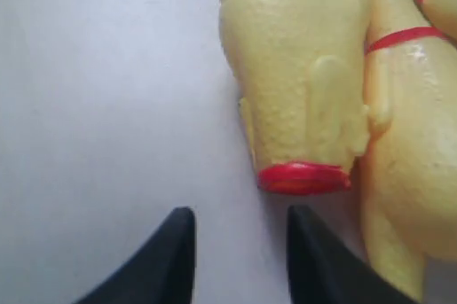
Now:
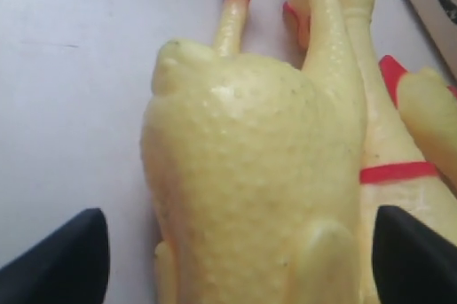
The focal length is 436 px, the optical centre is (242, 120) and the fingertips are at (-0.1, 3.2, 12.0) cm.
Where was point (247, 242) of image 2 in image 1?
[279, 70]
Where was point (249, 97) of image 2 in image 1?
out of view
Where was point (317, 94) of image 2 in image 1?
out of view
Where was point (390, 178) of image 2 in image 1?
[398, 41]
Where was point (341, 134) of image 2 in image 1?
[342, 7]
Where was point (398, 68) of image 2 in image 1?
out of view
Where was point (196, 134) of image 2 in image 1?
[242, 15]
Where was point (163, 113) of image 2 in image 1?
[225, 8]
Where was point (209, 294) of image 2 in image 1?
[261, 102]
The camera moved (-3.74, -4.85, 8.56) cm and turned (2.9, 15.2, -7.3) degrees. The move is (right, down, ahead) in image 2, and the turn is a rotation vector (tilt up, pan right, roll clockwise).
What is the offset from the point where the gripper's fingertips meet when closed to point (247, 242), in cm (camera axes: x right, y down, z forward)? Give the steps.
Match in image 1: (279, 70)
Lens distortion: small
Corrected for the turn = (279, 70) rotated by (-2.9, -15.2, 7.3) degrees = (168, 90)
Parallax in y = 90 - 242 = -152 px
Pixels from centre = 90 - 120 = -30 px
Depth = (focal length · move down - pixels from centre · move ahead) / parallax = (436 · (-4.85) - (-30) · 8.56) / (-152) = (-2114.6 - (-256.8)) / (-152) = -1857.8 / (-152) = 12.2 cm
Right of the camera = (x - centre x) · depth / focal length = (247 - 242) · 12.2 / 436 = 0.1 cm
Down from the camera = (y - centre y) · depth / focal length = (242 - 120) · 12.2 / 436 = 3.4 cm
Offset = (right, down, depth) - fingertips = (0.1, 3.4, 12.2) - (-0.1, 3.2, 12.0) = (0.2, 0.2, 0.2) cm
If I closed now, would that point be between the fingertips? yes
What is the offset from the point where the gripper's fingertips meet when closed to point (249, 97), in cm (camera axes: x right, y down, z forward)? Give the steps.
Match in image 1: out of view, so can't triangulate
Depth by eye ≈ 13.1 cm
Right of the camera = (x - centre x) · depth / focal length = (249 - 242) · 13.1 / 436 = 0.2 cm
Down from the camera = (y - centre y) · depth / focal length = (97 - 120) · 13.1 / 436 = -0.7 cm
Offset = (right, down, depth) - fingertips = (0.2, -0.7, 13.1) - (-0.1, 3.2, 12.0) = (0.3, -3.9, 1.1) cm
If I closed now, would that point be between the fingertips? no
